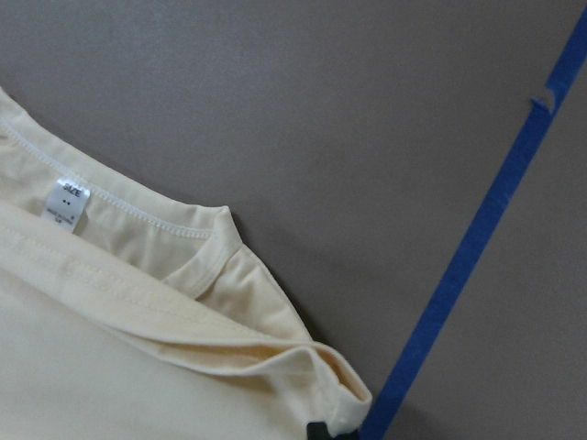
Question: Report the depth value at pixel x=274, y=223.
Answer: Approx. 20.6cm.

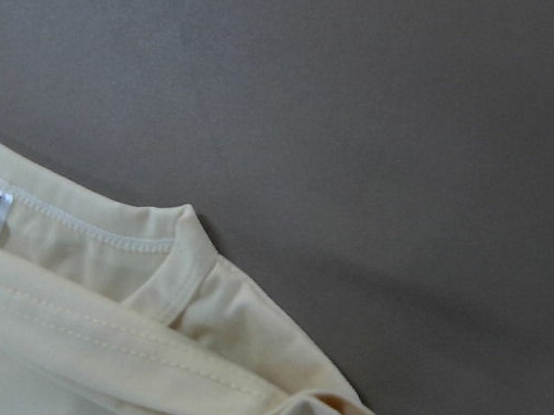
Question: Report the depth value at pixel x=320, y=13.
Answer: Approx. 17.6cm.

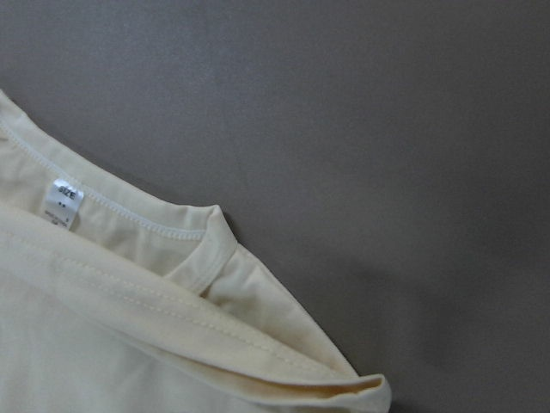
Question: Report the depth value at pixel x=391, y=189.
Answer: Approx. 17.1cm.

